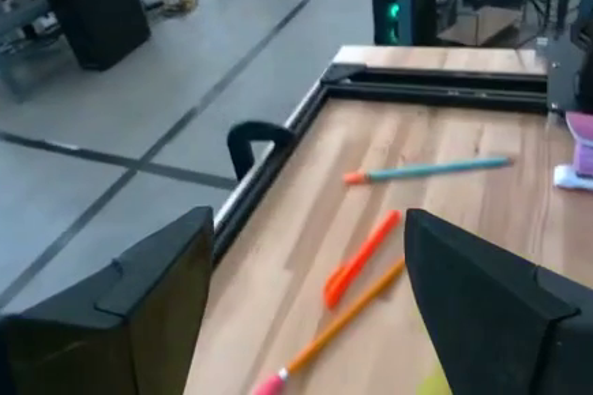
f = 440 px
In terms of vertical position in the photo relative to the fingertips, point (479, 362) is further down.
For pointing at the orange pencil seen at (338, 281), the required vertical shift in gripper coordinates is down.
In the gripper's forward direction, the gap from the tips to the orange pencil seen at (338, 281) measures 26.0 cm.
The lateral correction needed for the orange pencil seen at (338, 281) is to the right.
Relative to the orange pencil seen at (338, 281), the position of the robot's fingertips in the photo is higher.
